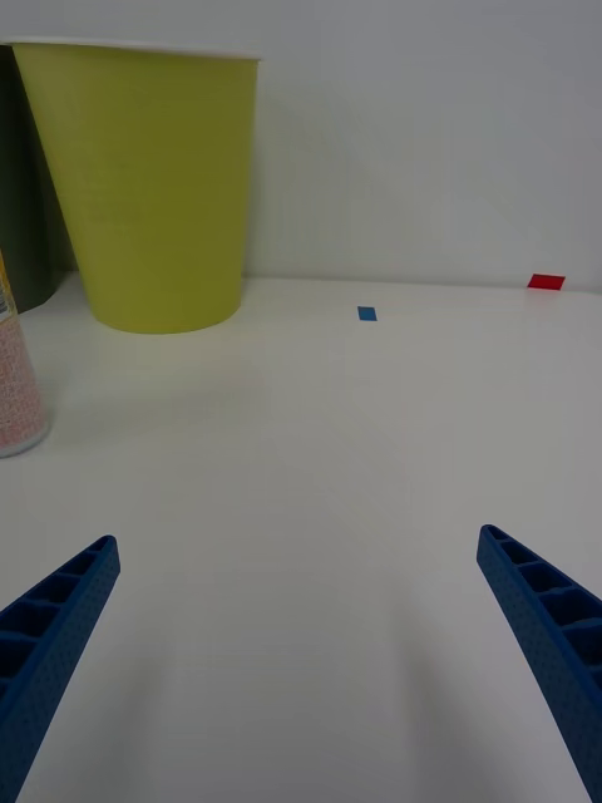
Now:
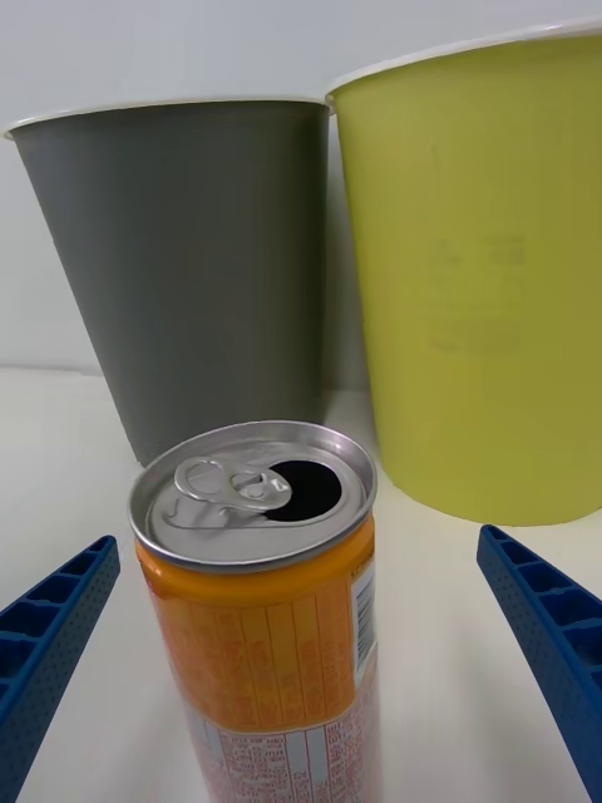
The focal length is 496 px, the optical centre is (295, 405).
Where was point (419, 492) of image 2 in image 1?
[109, 321]
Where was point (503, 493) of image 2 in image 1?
[152, 314]
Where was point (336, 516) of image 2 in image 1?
out of view
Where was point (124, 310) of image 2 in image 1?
out of view
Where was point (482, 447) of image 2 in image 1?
[134, 283]
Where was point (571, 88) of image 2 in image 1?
[129, 77]
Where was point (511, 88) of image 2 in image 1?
[100, 71]
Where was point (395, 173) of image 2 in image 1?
[54, 108]
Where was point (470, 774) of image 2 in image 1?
[97, 416]
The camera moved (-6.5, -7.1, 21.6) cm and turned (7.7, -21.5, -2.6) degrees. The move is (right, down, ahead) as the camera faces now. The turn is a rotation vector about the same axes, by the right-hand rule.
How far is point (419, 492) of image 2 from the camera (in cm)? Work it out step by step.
Match in image 1: (109, 321)
Lens distortion: small
Without the rotation = (109, 321) rotated by (-7.7, 21.5, 2.6) degrees = (307, 389)
Disparity in x = 307 - 419 = -112 px
Pixels from centre = 307 - 295 = 12 px
Depth = (focal length * move right - pixels from centre * move ahead) / disparity = (496 * (-6.5) - 12 * 21.6) / (-112) = (-3224 - 259.2) / (-112) = -3483.2 / (-112) = 31.1 cm
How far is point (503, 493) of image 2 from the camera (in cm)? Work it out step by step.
Match in image 1: (152, 314)
Lens distortion: small
Without the rotation = (152, 314) rotated by (-7.7, 21.5, 2.6) degrees = (346, 382)
Disparity in x = 346 - 503 = -157 px
Pixels from centre = 346 - 295 = 51 px
Depth = (focal length * move right - pixels from centre * move ahead) / disparity = (496 * (-6.5) - 51 * 21.6) / (-157) = (-3224 - 1101.6) / (-157) = -4325.6 / (-157) = 27.6 cm
